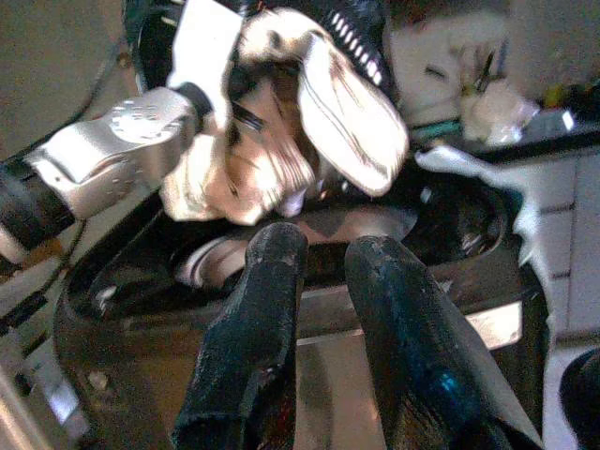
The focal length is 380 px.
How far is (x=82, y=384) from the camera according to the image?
17.61 inches

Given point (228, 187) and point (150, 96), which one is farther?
point (228, 187)

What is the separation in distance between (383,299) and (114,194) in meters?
0.24

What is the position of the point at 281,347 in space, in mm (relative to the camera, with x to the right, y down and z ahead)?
(-3, 20, 60)

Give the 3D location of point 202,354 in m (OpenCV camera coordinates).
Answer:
(-0.016, 0.022, 0.062)

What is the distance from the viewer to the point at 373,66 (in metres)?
0.61

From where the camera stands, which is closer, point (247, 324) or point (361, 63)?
point (247, 324)

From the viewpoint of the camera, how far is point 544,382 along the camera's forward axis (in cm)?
40.9

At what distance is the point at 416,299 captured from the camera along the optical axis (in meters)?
0.07

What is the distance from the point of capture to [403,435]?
0.209 ft

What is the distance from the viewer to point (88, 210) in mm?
254

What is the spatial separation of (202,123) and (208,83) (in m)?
0.03

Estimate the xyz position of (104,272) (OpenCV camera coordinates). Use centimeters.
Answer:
(-26.5, 7.2, 51.4)

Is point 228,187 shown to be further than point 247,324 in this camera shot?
Yes

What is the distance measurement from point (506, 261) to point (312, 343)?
0.21m

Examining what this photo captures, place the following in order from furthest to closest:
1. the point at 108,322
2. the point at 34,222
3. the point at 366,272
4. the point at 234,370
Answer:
the point at 108,322
the point at 34,222
the point at 366,272
the point at 234,370

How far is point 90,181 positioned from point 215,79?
0.14 meters

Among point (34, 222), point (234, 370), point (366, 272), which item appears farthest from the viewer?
point (34, 222)

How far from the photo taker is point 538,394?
413 mm

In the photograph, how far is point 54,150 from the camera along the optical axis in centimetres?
24.9

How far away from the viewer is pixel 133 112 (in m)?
0.27

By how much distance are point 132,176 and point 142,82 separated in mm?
478

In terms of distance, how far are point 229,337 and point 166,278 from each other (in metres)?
0.50
